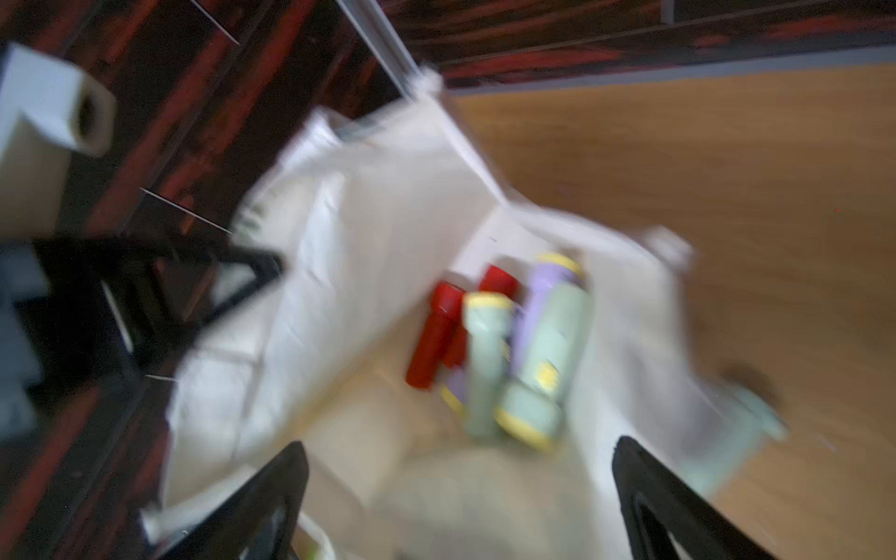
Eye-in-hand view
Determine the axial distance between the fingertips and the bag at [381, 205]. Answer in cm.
16.3

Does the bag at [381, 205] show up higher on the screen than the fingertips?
yes

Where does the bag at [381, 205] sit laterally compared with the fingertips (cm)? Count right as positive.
-5.5

